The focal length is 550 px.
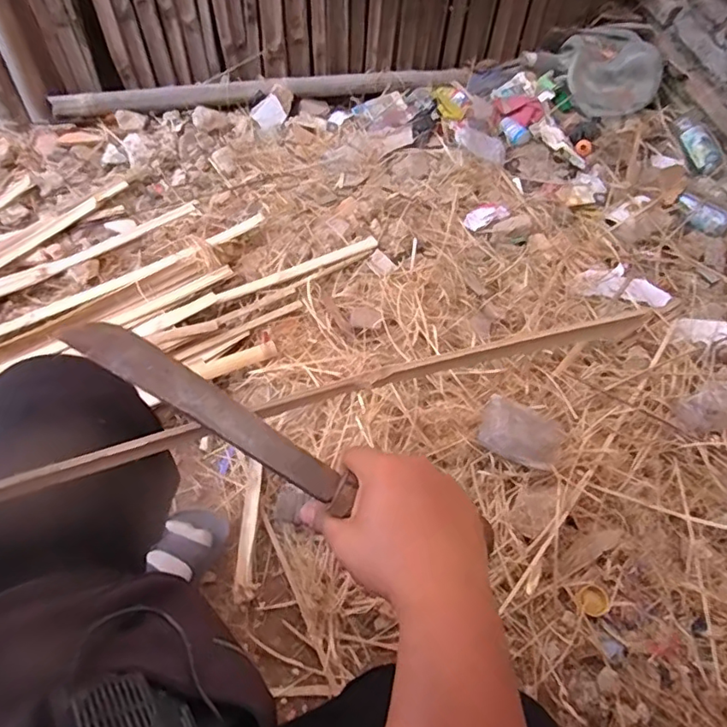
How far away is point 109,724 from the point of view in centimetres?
31.2

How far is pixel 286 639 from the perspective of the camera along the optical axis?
0.746 m

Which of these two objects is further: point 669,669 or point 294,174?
point 294,174

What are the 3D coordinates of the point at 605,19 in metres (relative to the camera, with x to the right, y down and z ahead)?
(0.596, -0.849, 1.368)

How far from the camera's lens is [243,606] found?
2.492 feet

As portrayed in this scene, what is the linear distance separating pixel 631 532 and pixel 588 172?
0.793m

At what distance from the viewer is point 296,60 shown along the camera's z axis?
1.256 metres

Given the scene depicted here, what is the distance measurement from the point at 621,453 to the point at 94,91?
1.247 metres

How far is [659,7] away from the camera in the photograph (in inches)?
53.10

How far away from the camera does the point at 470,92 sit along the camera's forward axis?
4.419 ft

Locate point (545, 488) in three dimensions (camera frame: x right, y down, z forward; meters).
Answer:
(0.266, 0.183, 0.811)

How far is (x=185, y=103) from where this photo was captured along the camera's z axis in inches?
47.31

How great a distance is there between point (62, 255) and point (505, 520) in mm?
895

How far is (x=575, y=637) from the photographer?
0.742m

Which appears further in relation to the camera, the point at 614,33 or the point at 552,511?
the point at 614,33

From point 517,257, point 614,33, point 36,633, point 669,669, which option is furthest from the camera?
point 614,33

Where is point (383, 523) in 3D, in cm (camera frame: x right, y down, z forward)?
(1.3, 10.2, 35.4)

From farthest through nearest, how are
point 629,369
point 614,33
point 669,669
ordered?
point 614,33, point 629,369, point 669,669

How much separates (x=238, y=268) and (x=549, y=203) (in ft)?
2.167

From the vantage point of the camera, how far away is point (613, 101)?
1.314 m

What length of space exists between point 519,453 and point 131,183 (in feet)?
2.984

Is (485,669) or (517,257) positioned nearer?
(485,669)

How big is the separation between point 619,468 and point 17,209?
115.7 centimetres
